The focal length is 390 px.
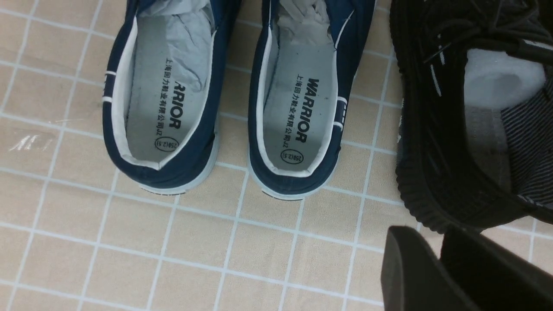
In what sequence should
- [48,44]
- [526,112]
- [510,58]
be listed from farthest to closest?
[48,44] → [526,112] → [510,58]

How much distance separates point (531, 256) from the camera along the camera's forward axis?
33.1 centimetres

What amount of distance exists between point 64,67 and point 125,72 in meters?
0.10

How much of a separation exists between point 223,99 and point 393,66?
150 millimetres

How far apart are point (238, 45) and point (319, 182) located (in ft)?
0.49

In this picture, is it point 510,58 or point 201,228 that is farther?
point 201,228

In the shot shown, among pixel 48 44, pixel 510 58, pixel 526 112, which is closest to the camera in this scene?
pixel 510 58

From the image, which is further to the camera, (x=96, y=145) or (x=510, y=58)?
(x=96, y=145)

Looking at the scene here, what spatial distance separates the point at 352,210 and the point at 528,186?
0.12 meters

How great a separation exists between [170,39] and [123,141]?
9.3 centimetres

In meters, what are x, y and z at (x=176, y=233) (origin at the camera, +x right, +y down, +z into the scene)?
(-0.082, 0.058, 0.310)

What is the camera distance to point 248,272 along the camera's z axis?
310mm

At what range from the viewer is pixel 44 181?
307 millimetres

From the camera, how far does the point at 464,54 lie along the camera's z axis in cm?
24.4

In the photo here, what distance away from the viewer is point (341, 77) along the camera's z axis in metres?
0.26

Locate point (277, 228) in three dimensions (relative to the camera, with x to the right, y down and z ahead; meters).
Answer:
(-0.002, 0.056, 0.316)

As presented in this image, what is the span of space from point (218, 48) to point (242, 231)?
0.471 ft

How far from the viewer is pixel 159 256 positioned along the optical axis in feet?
1.00

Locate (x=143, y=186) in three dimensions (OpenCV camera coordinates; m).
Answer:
(-0.099, 0.019, 0.286)

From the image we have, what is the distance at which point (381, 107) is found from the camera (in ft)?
1.10

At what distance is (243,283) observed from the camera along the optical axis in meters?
0.31

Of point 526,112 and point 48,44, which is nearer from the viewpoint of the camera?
point 526,112

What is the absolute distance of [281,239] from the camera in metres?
0.32
